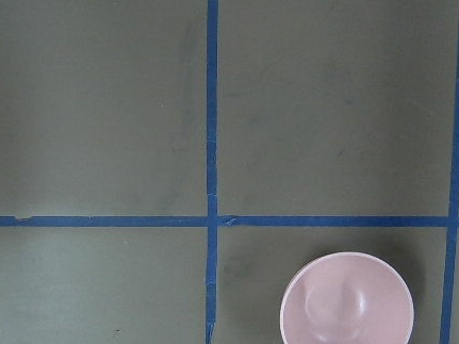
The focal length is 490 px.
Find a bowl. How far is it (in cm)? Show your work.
Position in the image: (348, 304)
Edge pixels: (280, 317), (413, 317)
Size in pixels = 413 − 280 = 133 px
Real size ≈ 12.2 cm
Distance from the camera = focal length × real size / size in pixels = 490 × 12.2 / 133 = 44.9 cm
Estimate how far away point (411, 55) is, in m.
0.47
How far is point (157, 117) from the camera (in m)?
0.47
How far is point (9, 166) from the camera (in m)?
0.47
